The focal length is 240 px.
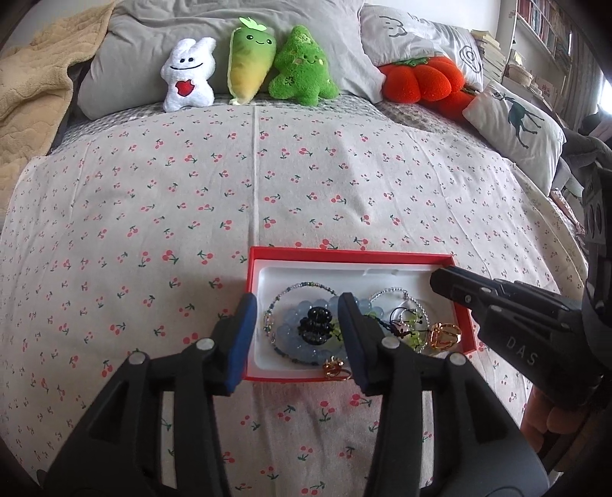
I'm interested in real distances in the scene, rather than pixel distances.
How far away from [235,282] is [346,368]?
0.394 ft

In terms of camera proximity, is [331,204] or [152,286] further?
[331,204]

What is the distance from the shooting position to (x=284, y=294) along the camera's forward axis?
0.161 meters

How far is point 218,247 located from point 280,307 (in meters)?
0.098

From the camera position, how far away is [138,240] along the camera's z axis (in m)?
0.209

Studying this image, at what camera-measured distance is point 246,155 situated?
0.959 feet

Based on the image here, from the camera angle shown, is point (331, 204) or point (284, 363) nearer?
point (284, 363)

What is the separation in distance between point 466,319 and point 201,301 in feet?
0.737

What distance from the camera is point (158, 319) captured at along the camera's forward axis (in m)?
0.168

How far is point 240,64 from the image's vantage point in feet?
1.216

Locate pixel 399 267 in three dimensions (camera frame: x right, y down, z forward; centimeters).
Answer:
(8.7, 2.2, 18.4)

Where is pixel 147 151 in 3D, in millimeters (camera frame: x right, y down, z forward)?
(-212, -128, 271)

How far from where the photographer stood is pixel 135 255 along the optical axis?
0.199 m

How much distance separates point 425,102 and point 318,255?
76.2 centimetres

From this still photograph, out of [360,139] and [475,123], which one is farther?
[475,123]

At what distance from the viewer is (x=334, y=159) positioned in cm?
30.3

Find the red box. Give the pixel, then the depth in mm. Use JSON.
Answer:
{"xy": [344, 257], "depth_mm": 176}

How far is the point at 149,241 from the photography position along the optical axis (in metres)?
0.210
